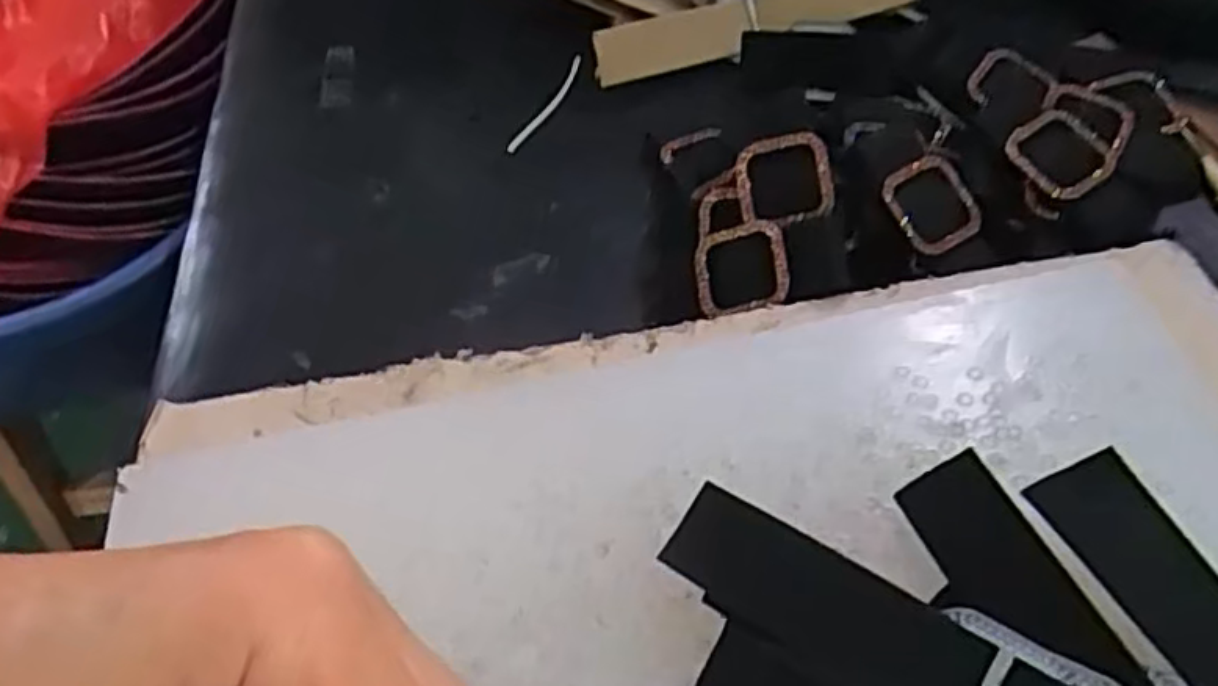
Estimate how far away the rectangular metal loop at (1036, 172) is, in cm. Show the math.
Endpoints: (1024, 123), (1097, 186)
Actual span ≈ 3.0 cm
Span in the image = √((1097 − 1024)² + (186 − 123)²) = 96 px
Focal length ≈ 960 px
Depth = focal length × actual span ÷ span in the image = 960 × 3.0 ÷ 96 = 30.0 cm
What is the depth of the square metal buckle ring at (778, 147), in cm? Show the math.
Endpoints: (737, 178), (832, 178)
Actual span ≈ 2.9 cm
Span in the image = 832 − 737 = 95 px
Depth = focal length × actual span ÷ span in the image = 960 × 2.9 ÷ 95 = 29.3 cm
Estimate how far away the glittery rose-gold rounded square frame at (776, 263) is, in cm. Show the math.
Endpoints: (696, 277), (787, 257)
Actual span ≈ 2.8 cm
Span in the image = √((787 − 696)² + (277 − 257)²) = 93 px
Depth = focal length × actual span ÷ span in the image = 960 × 2.8 ÷ 93 = 28.9 cm
